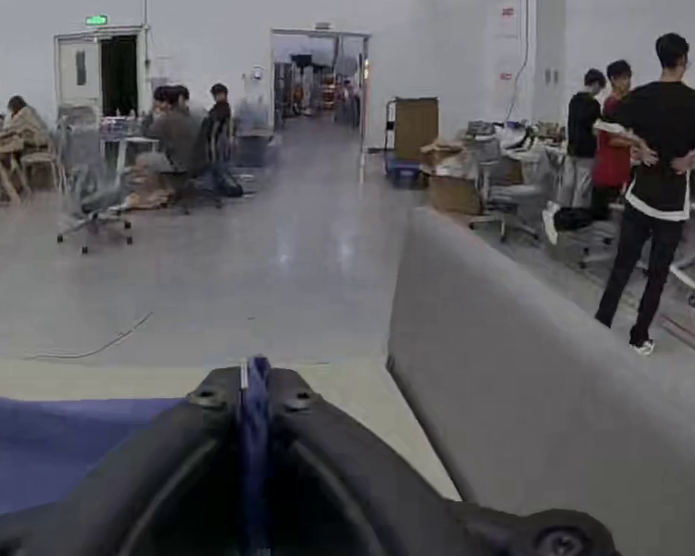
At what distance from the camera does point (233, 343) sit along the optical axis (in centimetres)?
219.0

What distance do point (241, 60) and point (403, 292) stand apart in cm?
594.9

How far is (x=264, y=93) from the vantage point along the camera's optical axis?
6.148 m

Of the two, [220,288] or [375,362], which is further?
[220,288]

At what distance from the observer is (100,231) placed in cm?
325.7

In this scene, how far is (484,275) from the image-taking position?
0.848m

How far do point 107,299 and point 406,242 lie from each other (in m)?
2.027

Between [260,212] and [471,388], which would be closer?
[471,388]

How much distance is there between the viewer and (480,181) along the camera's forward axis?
3.864 meters

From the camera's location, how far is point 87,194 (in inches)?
105.59

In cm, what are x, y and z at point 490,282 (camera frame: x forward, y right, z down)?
(82.7, 28.2, 1.6)

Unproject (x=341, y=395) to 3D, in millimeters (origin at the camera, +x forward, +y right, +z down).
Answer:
(1208, -8, 336)

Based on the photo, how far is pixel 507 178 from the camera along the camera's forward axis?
13.617ft

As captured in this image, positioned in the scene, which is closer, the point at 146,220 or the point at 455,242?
the point at 455,242

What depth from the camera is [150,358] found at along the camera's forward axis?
1.958 m

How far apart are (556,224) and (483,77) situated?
516.7 cm

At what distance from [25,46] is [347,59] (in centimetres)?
542.7

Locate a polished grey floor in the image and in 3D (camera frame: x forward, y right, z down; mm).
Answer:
[231, 275], at (2883, -793, -7)
